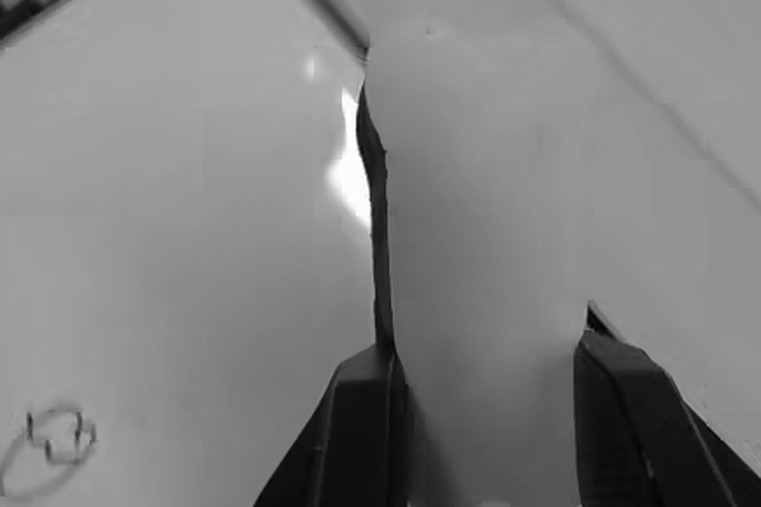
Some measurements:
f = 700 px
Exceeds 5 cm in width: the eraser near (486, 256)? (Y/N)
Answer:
N
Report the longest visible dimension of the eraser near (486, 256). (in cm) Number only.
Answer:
6.4
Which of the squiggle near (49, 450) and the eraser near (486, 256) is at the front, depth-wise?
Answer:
eraser
